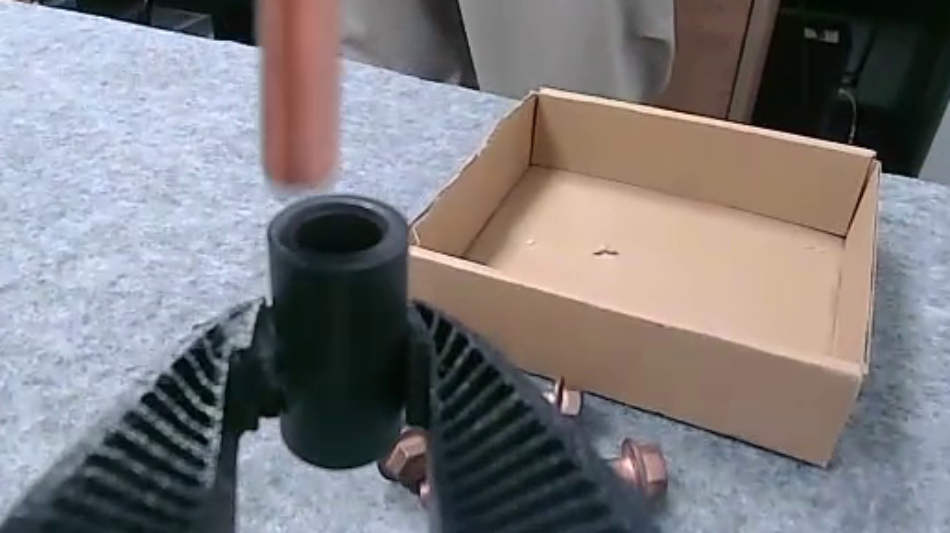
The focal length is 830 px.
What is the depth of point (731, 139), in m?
0.378
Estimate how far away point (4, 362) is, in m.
0.314
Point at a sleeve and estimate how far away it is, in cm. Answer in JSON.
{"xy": [336, 260], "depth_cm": 11.1}
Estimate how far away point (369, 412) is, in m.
0.123
